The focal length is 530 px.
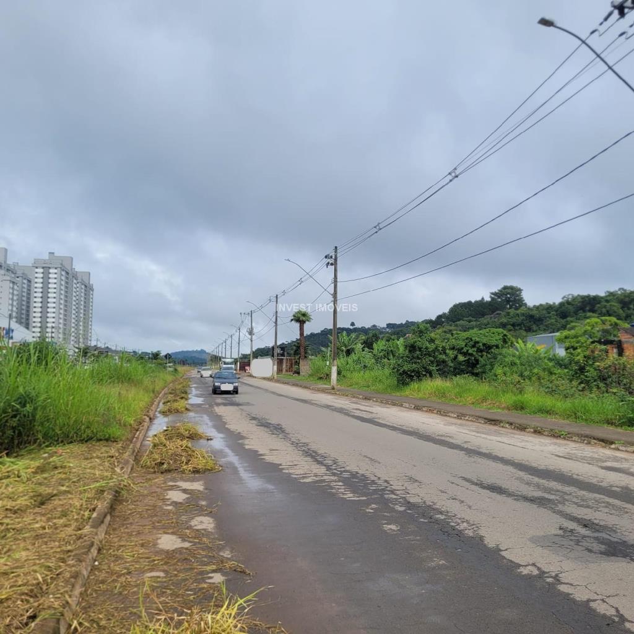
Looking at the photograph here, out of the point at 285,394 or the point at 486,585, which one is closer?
the point at 486,585

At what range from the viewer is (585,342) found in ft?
71.0

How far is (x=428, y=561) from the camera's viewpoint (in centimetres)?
469

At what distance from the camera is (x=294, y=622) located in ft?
11.7

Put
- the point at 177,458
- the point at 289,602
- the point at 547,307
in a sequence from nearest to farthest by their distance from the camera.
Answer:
the point at 289,602
the point at 177,458
the point at 547,307

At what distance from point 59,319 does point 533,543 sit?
35.1m

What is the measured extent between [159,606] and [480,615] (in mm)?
2237

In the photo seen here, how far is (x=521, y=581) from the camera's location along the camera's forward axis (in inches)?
169

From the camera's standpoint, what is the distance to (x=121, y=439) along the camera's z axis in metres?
10.8

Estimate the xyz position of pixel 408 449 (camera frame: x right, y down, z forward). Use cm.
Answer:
(190, 274, 1086)

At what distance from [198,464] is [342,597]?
5.16 metres

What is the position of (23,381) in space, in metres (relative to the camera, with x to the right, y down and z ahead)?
(-5.04, 1.10, 9.02)

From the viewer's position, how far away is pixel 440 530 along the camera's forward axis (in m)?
5.57

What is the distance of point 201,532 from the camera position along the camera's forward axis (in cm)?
543

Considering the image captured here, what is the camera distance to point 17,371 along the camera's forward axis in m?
9.08

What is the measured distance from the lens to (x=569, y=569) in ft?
14.9

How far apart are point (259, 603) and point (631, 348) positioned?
31762 millimetres

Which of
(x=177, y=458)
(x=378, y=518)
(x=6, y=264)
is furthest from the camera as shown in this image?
(x=6, y=264)

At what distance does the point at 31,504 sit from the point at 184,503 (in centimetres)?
172

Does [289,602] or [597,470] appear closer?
[289,602]

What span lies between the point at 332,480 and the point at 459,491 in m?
1.88

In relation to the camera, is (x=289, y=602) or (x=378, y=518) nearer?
(x=289, y=602)

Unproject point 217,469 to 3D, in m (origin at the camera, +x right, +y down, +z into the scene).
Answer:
(-1.65, 2.53, 8.70)
